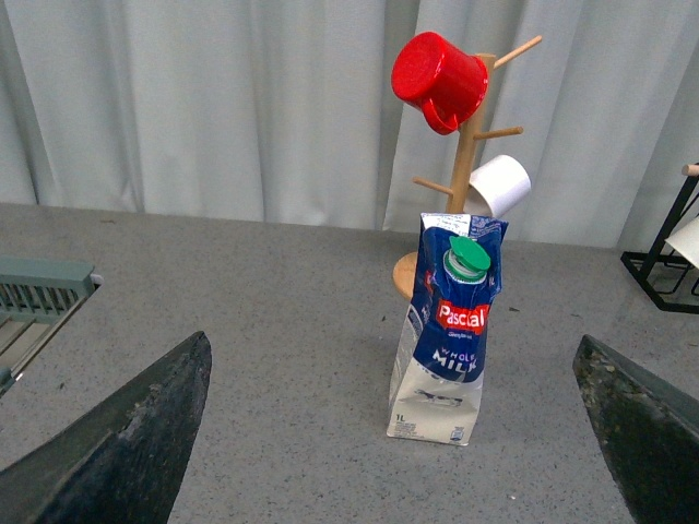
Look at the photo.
Q1. L/R offset to the red cup from the tips? Tell me briefly.
A1. Approximately 2.8 inches to the right.

Q2. Advance the TCP 20 inches along its approach direction: would it remain short of the red cup?
A2. Nope

